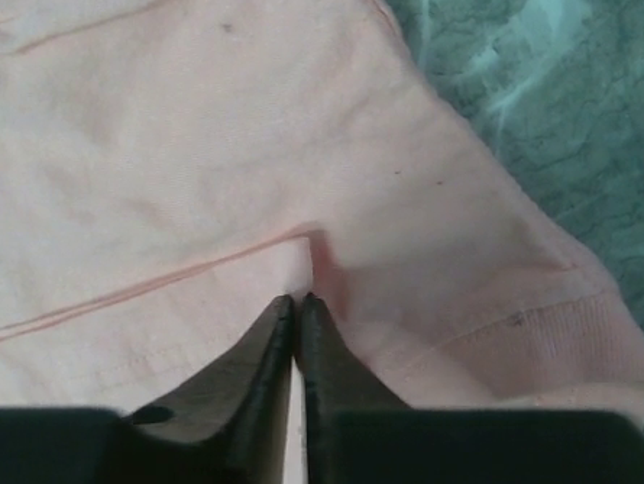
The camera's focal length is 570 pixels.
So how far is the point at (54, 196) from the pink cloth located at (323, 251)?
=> 84 millimetres.
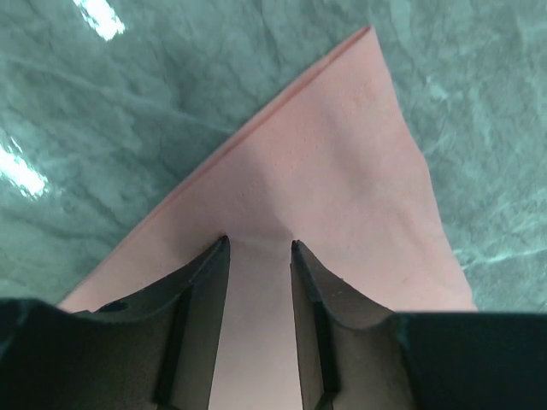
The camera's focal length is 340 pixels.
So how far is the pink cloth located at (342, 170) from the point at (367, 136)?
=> 20 millimetres.
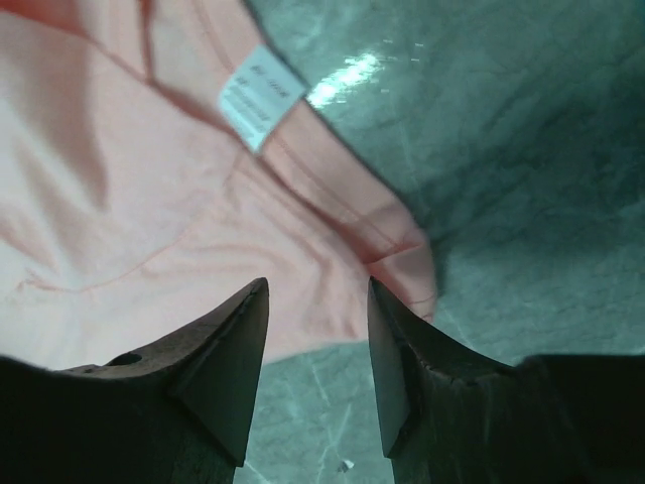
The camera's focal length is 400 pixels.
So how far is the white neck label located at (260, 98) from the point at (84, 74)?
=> 97 millimetres.
